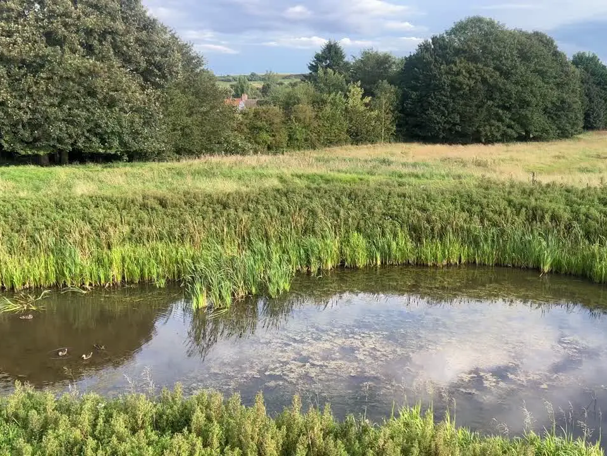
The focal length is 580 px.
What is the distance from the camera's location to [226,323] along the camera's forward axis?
8.84 meters

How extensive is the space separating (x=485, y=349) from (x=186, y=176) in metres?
13.1

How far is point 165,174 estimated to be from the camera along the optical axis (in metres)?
18.8

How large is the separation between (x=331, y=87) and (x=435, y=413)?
165 feet

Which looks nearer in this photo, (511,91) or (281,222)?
(281,222)

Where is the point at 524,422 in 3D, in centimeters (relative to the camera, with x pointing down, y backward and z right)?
(195, -594, 221)

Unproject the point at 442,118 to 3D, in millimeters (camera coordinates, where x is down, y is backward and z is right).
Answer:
(-8537, -46013, 10876)

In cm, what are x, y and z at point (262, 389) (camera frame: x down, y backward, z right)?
(182, -654, -47)

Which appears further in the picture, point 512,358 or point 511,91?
point 511,91

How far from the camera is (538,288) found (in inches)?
434

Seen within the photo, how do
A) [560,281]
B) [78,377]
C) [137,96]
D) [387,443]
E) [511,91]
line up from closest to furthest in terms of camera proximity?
1. [387,443]
2. [78,377]
3. [560,281]
4. [137,96]
5. [511,91]

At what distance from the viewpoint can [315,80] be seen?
195 feet

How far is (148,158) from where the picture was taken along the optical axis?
2889cm

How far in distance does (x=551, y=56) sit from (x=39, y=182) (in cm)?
4875

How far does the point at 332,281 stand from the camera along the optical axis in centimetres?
1118

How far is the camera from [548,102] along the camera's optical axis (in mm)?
50169

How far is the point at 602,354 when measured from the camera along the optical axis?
7893mm

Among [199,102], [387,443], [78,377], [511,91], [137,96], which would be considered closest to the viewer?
[387,443]

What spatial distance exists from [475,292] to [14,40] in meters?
20.0

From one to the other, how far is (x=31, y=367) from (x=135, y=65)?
2238cm

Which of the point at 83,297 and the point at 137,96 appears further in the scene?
the point at 137,96

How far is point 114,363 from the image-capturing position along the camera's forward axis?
722 centimetres

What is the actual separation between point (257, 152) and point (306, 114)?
216 inches
